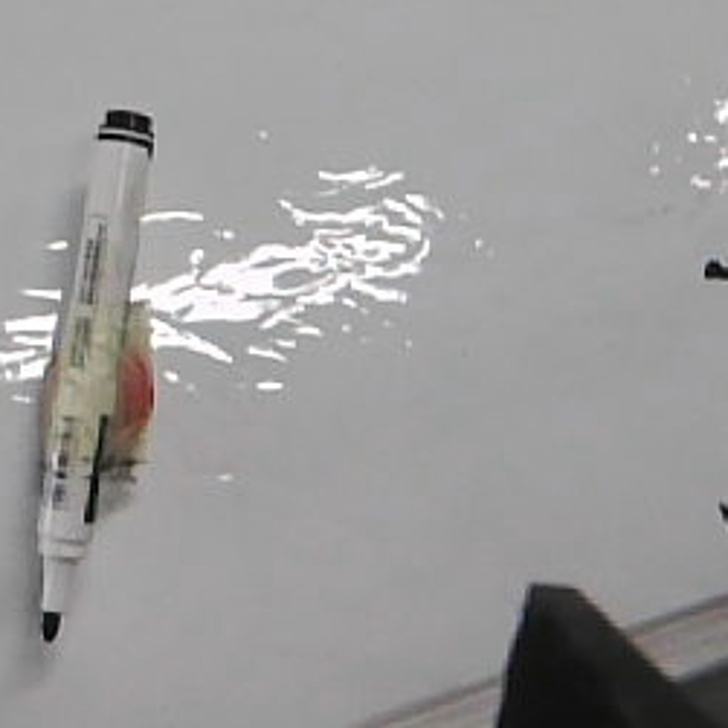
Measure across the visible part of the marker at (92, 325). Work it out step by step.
Real size: about 13.9 cm
Edges: (47, 639), (123, 111)
Size in the image = sqrt((123 - 47)^2 + (639 - 111)^2) = 533 px
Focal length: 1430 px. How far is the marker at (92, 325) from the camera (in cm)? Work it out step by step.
Distance from the camera = focal length * real size / size in the image = 1430 * 13.9 / 533 = 37.3 cm
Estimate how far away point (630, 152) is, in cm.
43.3
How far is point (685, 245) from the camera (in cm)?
43.4
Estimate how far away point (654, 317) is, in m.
0.429
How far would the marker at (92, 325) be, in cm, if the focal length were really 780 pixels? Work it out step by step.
Distance from the camera = focal length * real size / size in the image = 780 * 13.9 / 533 = 20.3 cm
